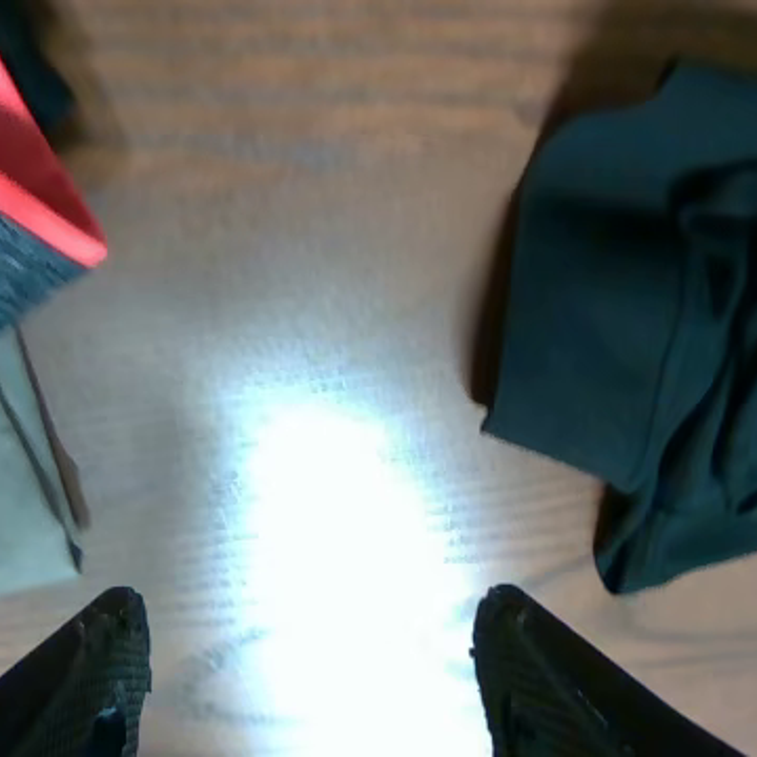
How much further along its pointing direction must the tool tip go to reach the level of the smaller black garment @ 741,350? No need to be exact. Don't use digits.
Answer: Fifteen centimetres.
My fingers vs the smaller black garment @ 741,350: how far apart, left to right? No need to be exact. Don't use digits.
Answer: Fifteen centimetres to the right.
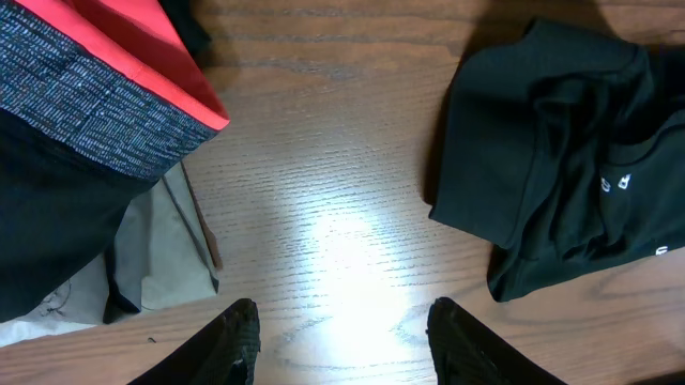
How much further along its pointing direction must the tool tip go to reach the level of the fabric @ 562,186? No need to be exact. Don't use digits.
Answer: Fifteen centimetres.
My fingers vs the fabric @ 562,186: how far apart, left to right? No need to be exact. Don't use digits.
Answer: Fifteen centimetres to the right.
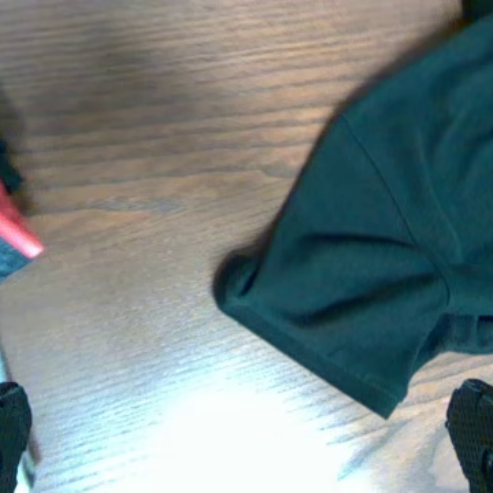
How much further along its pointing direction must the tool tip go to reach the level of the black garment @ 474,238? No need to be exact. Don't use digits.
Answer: Twenty-two centimetres.
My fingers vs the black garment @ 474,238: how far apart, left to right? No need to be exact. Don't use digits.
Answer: Seventeen centimetres to the right.
